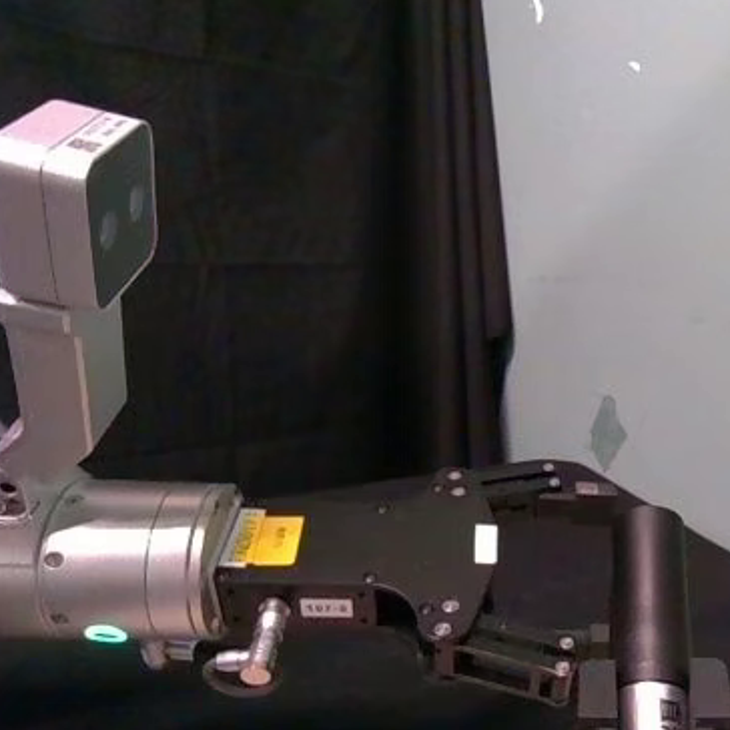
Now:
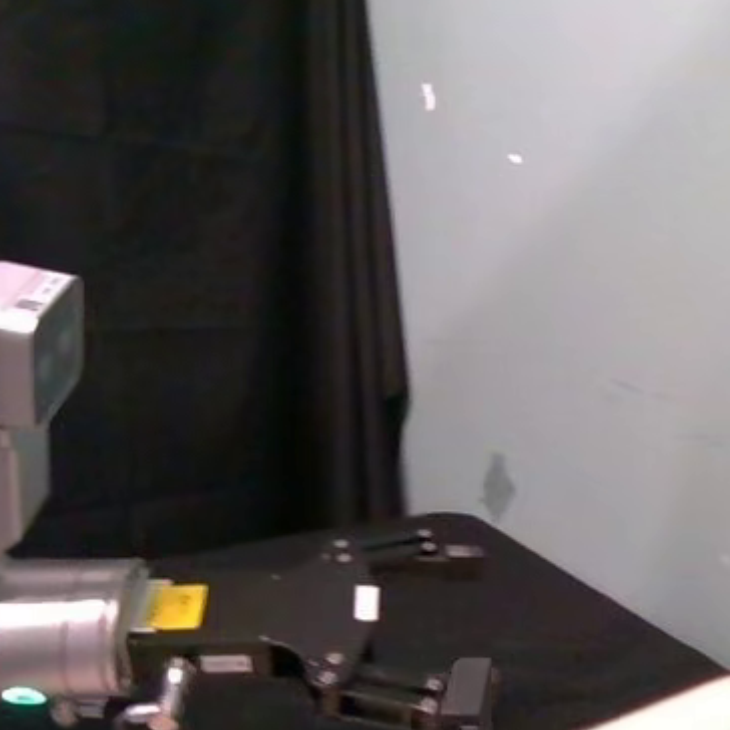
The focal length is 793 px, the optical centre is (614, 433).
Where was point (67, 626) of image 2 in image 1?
[149, 556]
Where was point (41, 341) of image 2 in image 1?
[99, 192]
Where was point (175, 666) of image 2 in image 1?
[269, 608]
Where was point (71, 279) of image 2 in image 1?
[140, 127]
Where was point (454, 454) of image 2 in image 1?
[560, 398]
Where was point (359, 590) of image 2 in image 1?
[477, 529]
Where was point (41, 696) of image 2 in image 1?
[123, 635]
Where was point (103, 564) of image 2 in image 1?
[191, 488]
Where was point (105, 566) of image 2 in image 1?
[193, 490]
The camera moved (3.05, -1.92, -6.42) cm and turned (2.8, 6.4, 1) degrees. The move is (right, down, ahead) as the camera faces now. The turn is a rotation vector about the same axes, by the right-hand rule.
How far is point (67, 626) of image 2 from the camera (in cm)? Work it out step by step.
Match in image 1: (149, 556)
Lens distortion: too large to triangulate
Depth ≈ 30.8 cm
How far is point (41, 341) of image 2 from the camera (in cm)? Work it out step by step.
Match in image 1: (99, 192)
Lens distortion: too large to triangulate
Depth ≈ 24.6 cm
